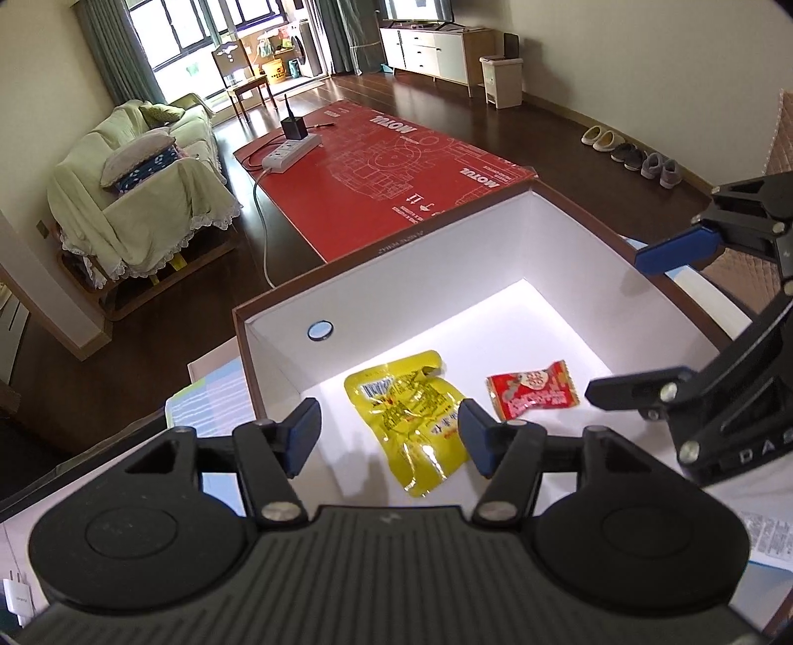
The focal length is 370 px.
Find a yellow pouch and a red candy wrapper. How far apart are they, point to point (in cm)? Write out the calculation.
Yellow pouch: at (411, 422), depth ≈ 26.5 cm
Red candy wrapper: at (533, 390), depth ≈ 26.2 cm
Difference in the image plane ≈ 9.5 cm
Depth difference = 26.5 - 26.2 = 0.3 cm
Straight-line distance = sqrt(difference in the image plane^2 + depth difference^2) = sqrt(9.5^2 + 0.3^2) = 9.5 cm
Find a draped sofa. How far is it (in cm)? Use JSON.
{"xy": [136, 193], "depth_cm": 129.5}
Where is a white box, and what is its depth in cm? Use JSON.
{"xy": [446, 277], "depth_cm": 28.9}
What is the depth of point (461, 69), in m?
2.290
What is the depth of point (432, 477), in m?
0.247
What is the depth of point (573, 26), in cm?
145.9
